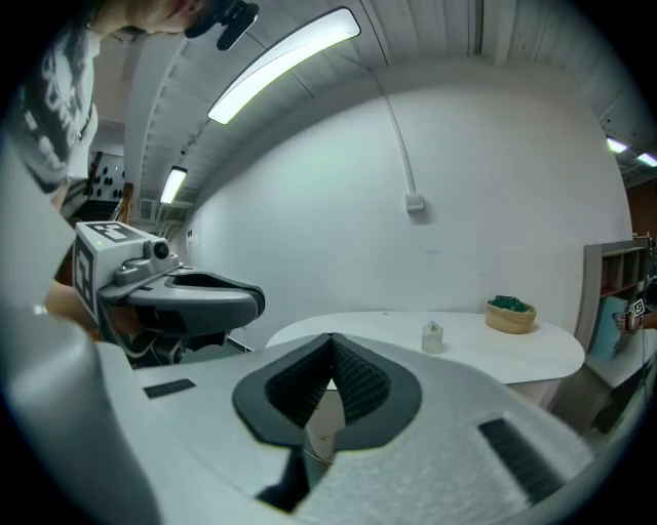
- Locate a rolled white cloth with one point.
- Not visible
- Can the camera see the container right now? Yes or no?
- Yes
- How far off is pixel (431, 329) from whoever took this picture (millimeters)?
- 423 mm
